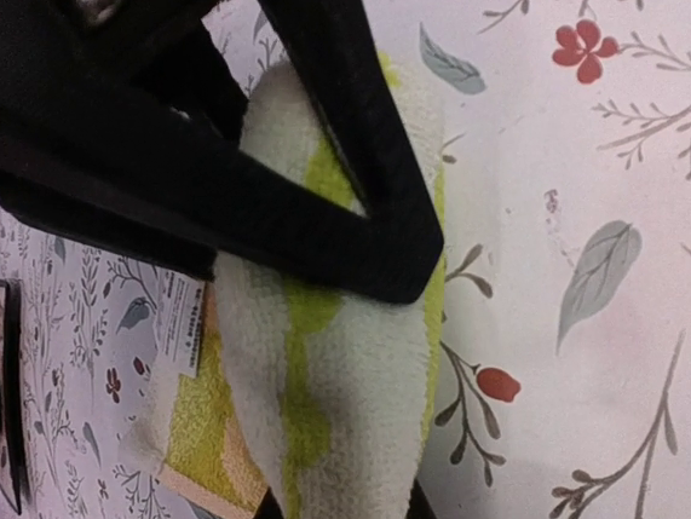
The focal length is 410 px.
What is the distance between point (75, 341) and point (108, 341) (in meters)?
0.047

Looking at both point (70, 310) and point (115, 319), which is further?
point (70, 310)

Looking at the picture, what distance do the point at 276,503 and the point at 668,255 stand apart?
91 mm

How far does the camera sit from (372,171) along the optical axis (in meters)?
0.066

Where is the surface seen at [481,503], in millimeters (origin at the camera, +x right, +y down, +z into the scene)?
(33, 60, 85)

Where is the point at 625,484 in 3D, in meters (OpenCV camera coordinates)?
(0.062, 0.051, 0.068)

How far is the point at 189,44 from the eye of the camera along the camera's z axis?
9.4 cm

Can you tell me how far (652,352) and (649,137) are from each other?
0.048 metres

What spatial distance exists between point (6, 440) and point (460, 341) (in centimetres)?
37.7

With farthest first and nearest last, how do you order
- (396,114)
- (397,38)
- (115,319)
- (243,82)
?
(115,319) → (243,82) → (397,38) → (396,114)

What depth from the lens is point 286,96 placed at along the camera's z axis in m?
0.070

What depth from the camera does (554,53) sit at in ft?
0.289

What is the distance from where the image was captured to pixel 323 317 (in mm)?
58

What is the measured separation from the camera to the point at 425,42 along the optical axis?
10.8 centimetres

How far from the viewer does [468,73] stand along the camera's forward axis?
100 mm

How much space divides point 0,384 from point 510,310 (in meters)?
0.425

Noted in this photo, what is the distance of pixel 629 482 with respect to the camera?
68 millimetres

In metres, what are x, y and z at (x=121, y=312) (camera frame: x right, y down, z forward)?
(-0.106, 0.026, 0.175)

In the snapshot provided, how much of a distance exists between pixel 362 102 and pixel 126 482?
7.95 inches

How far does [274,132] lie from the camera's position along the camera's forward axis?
7.0 cm

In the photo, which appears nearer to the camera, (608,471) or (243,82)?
(608,471)

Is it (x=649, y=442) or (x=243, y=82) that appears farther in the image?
(x=243, y=82)

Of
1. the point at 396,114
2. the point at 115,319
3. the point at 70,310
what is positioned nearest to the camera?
the point at 396,114
